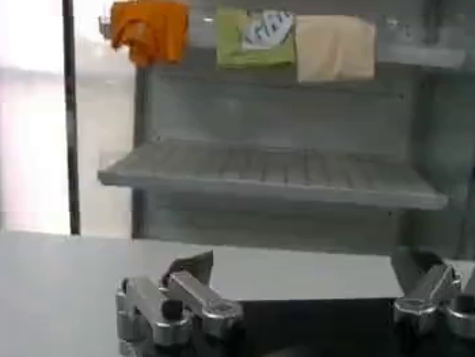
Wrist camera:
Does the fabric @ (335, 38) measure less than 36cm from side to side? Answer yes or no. Yes
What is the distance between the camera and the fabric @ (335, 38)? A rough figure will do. About 1.07m
